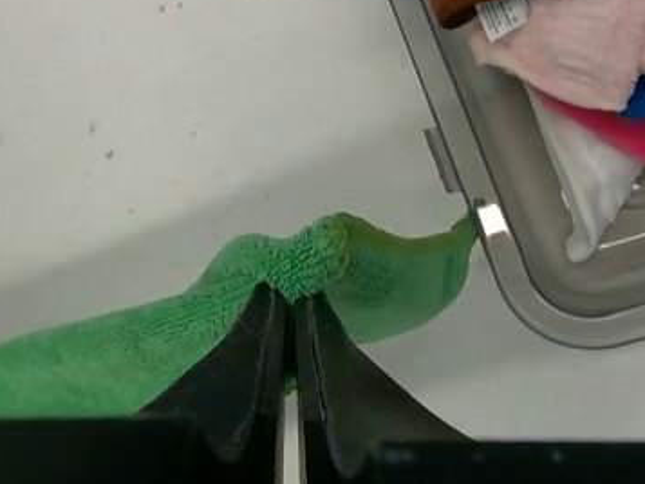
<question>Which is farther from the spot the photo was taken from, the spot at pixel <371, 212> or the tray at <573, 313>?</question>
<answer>spot at pixel <371, 212></answer>
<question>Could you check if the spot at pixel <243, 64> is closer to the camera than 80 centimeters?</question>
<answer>yep</answer>
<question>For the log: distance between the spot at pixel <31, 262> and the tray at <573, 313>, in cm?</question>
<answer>39.6</answer>
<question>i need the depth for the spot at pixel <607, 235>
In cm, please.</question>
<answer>40.1</answer>
